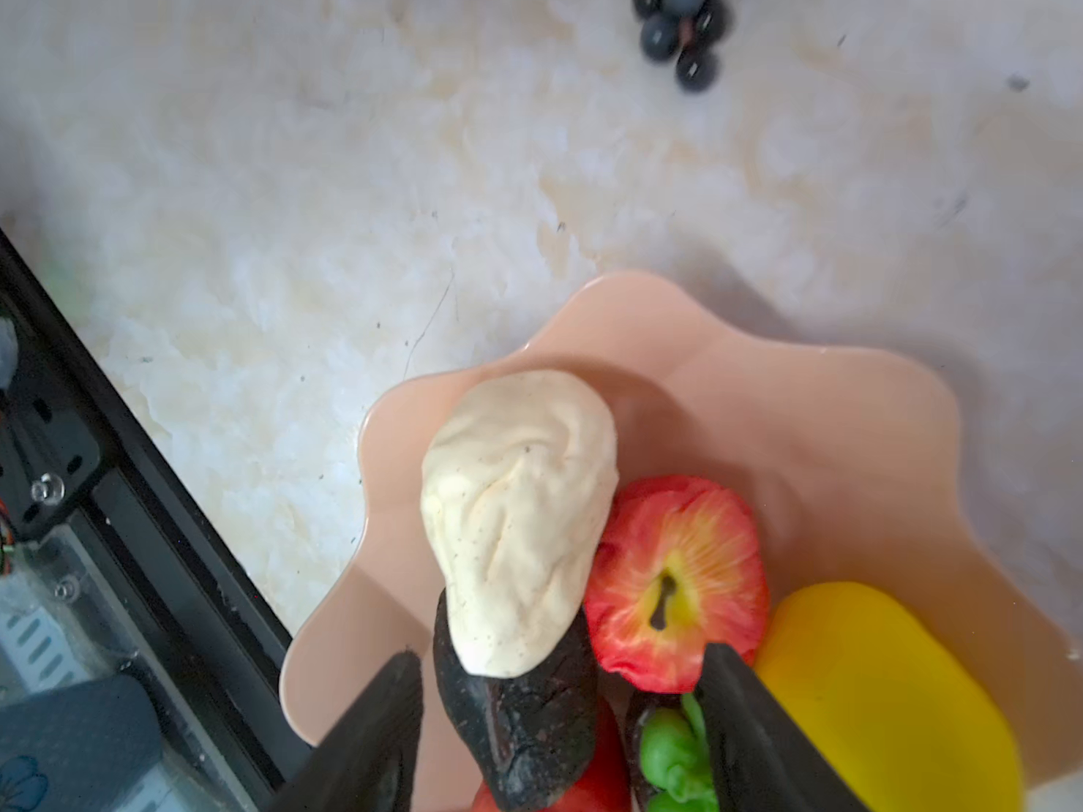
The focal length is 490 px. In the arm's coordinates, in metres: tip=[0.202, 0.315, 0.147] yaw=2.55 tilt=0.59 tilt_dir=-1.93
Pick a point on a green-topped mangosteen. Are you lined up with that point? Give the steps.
Green-topped mangosteen: at (672, 767)
Spot straight below the gripper: (578, 600)
Offset right in the image ≈ 0.027 m
Offset up in the image ≈ -0.054 m
Image right, in the arm's axes = (cos(yaw), sin(yaw)) = (cos(2.55), sin(2.55)) = (-0.830, 0.558)
Image up, in the arm's axes = (-sin(yaw), cos(yaw)) = (-0.558, -0.830)
Move = offset right × image right + offset up × image up = 0.027 × (-0.830, 0.558) + (-0.054) × (-0.558, -0.830) = (0.008, 0.060) m
New position = tip + move = (0.202, 0.315) + (0.008, 0.060) = (0.210, 0.375) m
Distance to move = √(0.008² + 0.060²) = 0.061 m
Lined up (within 0.02 m)? 0.061 ≥ 0.02, so no
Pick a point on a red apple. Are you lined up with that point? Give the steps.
Red apple: at (675, 576)
Spot straight below the gripper: (578, 600)
Offset right in the image ≈ 0.029 m
Offset up in the image ≈ 0.002 m
Image right, in the arm's axes = (cos(yaw), sin(yaw)) = (cos(2.55), sin(2.55)) = (-0.830, 0.558)
Image up, in the arm's axes = (-sin(yaw), cos(yaw)) = (-0.558, -0.830)
Move = offset right × image right + offset up × image up = 0.029 × (-0.830, 0.558) + 0.002 × (-0.558, -0.830) = (-0.025, 0.015) m
New position = tip + move = (0.202, 0.315) + (-0.025, 0.015) = (0.177, 0.330) m
Distance to move = √((-0.025)² + 0.015²) = 0.029 m
Lined up (within 0.02 m)? 0.029 ≥ 0.02, so no
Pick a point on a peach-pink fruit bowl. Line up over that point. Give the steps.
Peach-pink fruit bowl: at (827, 446)
Spot straight below the gripper: (578, 600)
Offset right in the image ≈ 0.086 m
Offset up in the image ≈ 0.040 m
Image right, in the arm's axes = (cos(yaw), sin(yaw)) = (cos(2.55), sin(2.55)) = (-0.830, 0.558)
Image up, in the arm's axes = (-sin(yaw), cos(yaw)) = (-0.558, -0.830)
Move = offset right × image right + offset up × image up = 0.086 × (-0.830, 0.558) + 0.040 × (-0.558, -0.830) = (-0.094, 0.015) m
New position = tip + move = (0.202, 0.315) + (-0.094, 0.015) = (0.108, 0.330) m
Distance to move = √((-0.094)² + 0.015²) = 0.095 m
Lined up before the move (within 0.02 m)? 0.095 ≥ 0.02, so no
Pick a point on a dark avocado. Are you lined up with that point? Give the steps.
Dark avocado: at (523, 713)
Spot straight below the gripper: (578, 600)
Offset right in the image ≈ -0.018 m
Offset up in the image ≈ -0.035 m
Image right, in the arm's axes = (cos(yaw), sin(yaw)) = (cos(2.55), sin(2.55)) = (-0.830, 0.558)
Image up, in the arm's axes = (-sin(yaw), cos(yaw)) = (-0.558, -0.830)
Move = offset right × image right + offset up × image up = -0.018 × (-0.830, 0.558) + (-0.035) × (-0.558, -0.830) = (0.034, 0.019) m
New position = tip + move = (0.202, 0.315) + (0.034, 0.019) = (0.236, 0.334) m
Distance to move = √(0.034² + 0.019²) = 0.039 m
Lined up (within 0.02 m)? 0.039 ≥ 0.02, so no
